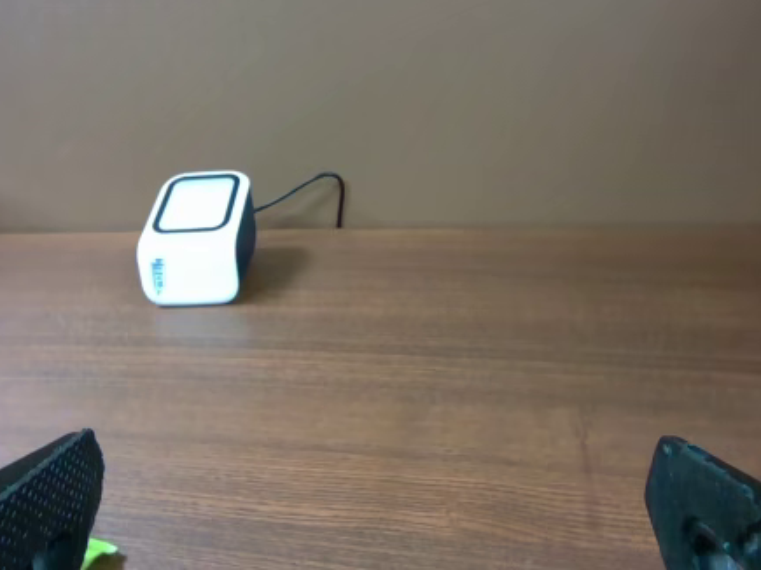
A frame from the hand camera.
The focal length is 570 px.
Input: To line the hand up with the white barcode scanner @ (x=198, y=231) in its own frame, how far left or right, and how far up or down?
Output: Move the gripper 15.6 centimetres to the left and 11.7 centimetres down.
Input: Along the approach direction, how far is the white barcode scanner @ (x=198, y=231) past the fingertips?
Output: 38.6 centimetres.
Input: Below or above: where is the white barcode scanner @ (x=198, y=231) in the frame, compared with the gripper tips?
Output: In the frame, the white barcode scanner @ (x=198, y=231) is above the gripper tips.
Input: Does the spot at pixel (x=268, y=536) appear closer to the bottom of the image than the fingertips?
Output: Yes.
